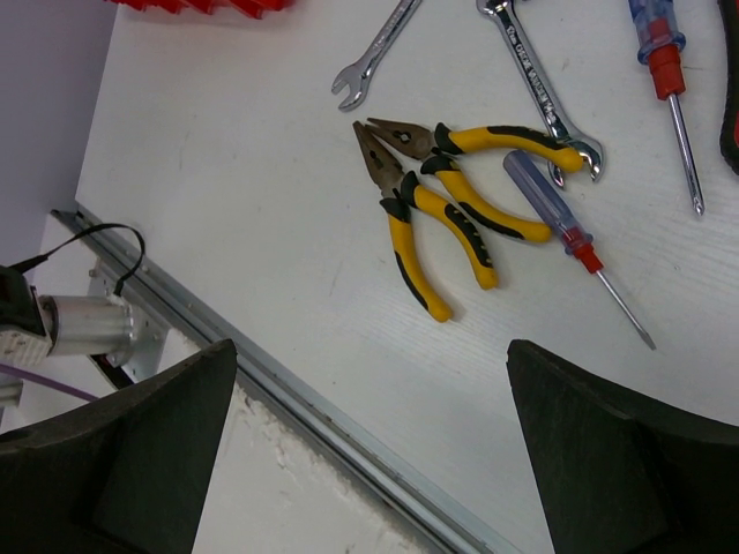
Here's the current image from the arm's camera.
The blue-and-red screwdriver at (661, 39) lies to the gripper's right.
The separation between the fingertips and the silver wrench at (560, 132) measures 182 mm.
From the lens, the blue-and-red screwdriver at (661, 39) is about 215 mm away.
